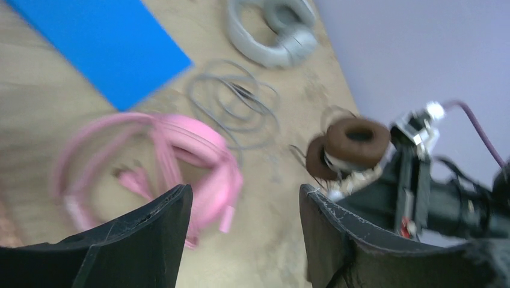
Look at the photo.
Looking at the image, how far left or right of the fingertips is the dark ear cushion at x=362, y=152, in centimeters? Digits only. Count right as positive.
12.6
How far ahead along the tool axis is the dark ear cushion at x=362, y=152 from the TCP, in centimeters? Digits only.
11.2
